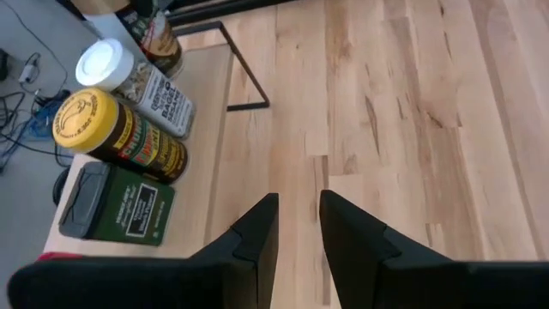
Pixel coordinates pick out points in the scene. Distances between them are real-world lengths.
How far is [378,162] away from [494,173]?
135 millimetres

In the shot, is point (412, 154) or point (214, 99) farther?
point (412, 154)

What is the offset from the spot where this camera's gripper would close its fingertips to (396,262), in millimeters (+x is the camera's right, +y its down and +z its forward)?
(15, 3, -52)

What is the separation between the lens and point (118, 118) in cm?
20.5

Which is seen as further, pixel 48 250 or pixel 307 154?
pixel 307 154

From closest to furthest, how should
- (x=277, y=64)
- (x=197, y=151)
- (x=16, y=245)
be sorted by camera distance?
1. (x=197, y=151)
2. (x=277, y=64)
3. (x=16, y=245)

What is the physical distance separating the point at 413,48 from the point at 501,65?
0.386 feet

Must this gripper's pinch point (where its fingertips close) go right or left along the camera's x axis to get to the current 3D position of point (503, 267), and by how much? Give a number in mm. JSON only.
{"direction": "right", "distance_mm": 19}

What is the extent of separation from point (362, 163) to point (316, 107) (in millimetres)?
115

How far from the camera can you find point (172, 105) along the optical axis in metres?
0.269

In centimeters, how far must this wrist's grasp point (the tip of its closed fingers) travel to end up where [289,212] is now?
28.7

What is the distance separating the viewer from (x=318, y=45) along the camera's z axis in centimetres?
47.7

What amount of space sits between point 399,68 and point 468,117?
0.394 ft

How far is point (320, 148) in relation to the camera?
41.1cm

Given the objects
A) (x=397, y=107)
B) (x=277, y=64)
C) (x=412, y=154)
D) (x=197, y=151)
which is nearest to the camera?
(x=197, y=151)

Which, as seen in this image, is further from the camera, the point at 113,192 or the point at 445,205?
the point at 445,205

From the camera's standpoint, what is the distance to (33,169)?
5.277 ft

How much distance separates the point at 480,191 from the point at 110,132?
0.397 m

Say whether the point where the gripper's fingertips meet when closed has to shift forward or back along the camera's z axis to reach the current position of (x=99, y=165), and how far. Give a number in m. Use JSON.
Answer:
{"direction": "forward", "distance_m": 0.102}

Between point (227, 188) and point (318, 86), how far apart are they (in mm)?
218

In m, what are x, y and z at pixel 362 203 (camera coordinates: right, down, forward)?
(0.113, 0.062, 0.367)

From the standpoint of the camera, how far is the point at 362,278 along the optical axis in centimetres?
6.9

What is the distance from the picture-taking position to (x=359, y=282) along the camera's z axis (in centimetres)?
7.1

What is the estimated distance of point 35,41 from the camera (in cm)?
208.7

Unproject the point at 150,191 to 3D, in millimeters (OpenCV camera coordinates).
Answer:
(-112, 31, 246)

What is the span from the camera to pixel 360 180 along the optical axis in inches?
14.90

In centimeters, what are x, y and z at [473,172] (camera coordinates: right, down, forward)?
(24.5, 2.0, 34.3)
